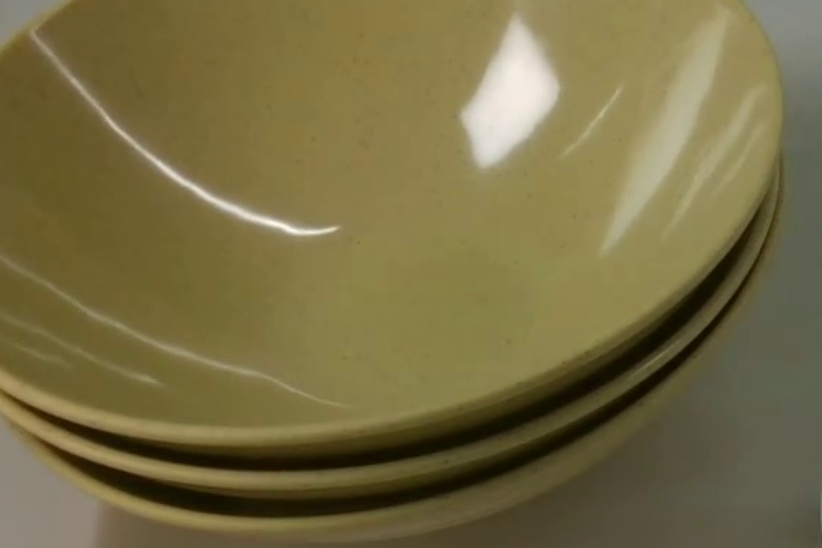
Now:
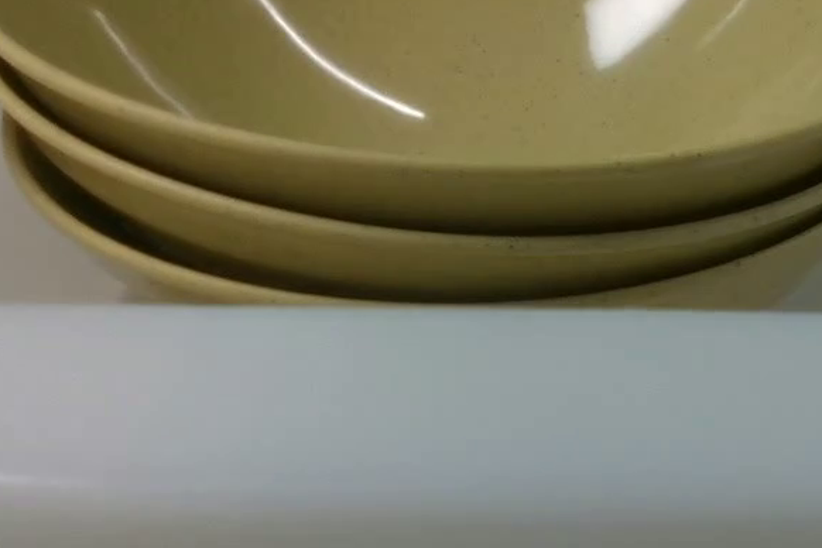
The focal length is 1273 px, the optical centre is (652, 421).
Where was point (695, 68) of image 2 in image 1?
[582, 111]
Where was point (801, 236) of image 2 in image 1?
[693, 365]
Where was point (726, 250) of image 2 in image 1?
[631, 397]
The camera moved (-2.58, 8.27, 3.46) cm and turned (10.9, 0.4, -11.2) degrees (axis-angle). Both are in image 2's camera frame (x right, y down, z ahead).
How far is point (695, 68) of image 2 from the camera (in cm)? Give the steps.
In image 1: (582, 111)
Lens distortion: small
Without the rotation = (582, 111) rotated by (-10.9, -0.4, 11.2) degrees = (612, 349)
Shift in y = 349 - 68 = 281 px
Pixels from centre = 349 - 421 = -72 px
Depth = (focal length * move down - pixels from centre * move ahead) / shift = (1273 * 8.27 - (-72) * 3.46) / 281 = (10527.71 - (-249.12)) / 281 = 10776.83 / 281 = 38.4 cm
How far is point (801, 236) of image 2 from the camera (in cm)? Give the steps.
In image 1: (693, 365)
Lens distortion: small
Without the rotation = (693, 365) rotated by (-10.9, -0.4, 11.2) degrees = (671, 615)
Shift in y = 615 - 236 = 379 px
Pixels from centre = 615 - 421 = 194 px
Depth = (focal length * move down - pixels from centre * move ahead) / shift = (1273 * 8.27 - 194 * 3.46) / 379 = (10527.71 - 671.24) / 379 = 9856.47 / 379 = 26.0 cm
